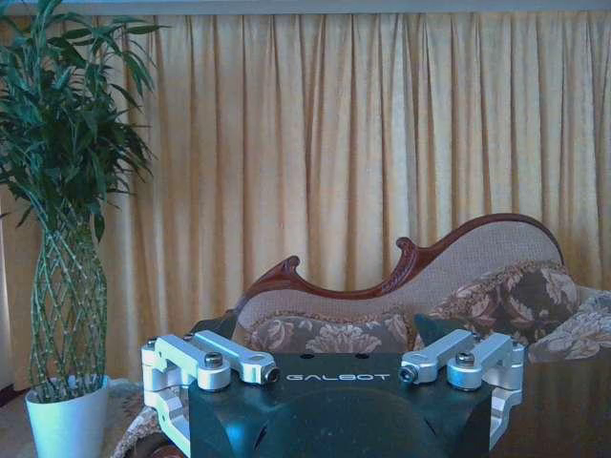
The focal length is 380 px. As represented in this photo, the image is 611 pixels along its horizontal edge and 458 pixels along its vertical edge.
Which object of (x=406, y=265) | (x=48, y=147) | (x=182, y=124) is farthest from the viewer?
(x=182, y=124)

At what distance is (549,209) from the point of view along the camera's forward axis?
2.45m

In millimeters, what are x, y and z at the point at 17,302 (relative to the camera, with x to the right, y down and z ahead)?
(-1818, 435, 2338)

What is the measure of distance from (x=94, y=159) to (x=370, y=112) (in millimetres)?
1588

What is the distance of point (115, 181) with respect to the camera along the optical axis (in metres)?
1.71

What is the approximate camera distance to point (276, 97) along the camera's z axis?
235.9 cm

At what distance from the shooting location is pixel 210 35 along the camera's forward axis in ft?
7.63

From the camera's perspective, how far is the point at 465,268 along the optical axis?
1.81 metres

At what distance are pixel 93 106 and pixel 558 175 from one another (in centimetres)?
272.2

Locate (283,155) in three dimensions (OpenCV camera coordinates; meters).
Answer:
(-0.153, -0.496, 2.371)

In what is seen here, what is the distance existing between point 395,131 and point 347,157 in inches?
13.47

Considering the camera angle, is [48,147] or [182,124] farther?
[182,124]

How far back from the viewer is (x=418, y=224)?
2.42 m

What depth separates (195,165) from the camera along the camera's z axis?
2.35 meters

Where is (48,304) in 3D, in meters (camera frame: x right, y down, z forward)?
(-1.170, 0.322, 1.683)

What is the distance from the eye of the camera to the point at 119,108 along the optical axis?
229.7 centimetres

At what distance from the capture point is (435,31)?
7.822 ft

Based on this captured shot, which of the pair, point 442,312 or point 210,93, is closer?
point 442,312

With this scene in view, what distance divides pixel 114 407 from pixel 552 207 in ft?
9.78

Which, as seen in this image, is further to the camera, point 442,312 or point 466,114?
point 466,114

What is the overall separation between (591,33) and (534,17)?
1.296 feet

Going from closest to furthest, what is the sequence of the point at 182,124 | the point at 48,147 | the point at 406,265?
the point at 48,147 < the point at 406,265 < the point at 182,124

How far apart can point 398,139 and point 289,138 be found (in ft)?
2.25
